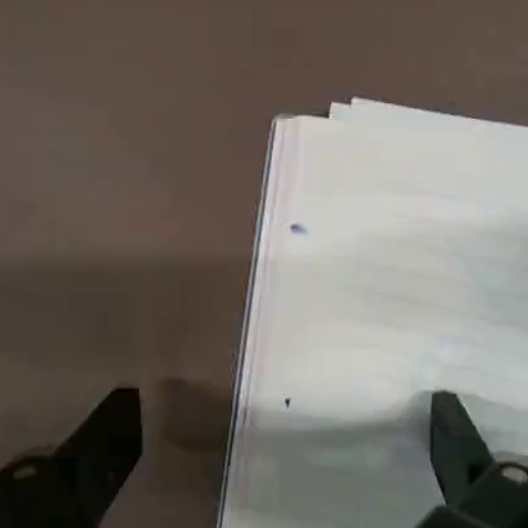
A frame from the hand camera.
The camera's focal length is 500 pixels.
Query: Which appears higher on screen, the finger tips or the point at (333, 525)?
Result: In the photo, the finger tips appear higher than the point at (333, 525).
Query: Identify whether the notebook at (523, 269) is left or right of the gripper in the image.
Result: My answer: right.
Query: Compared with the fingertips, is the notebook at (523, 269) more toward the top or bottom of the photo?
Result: The notebook at (523, 269) is nearer the top of the photo than the fingertips.
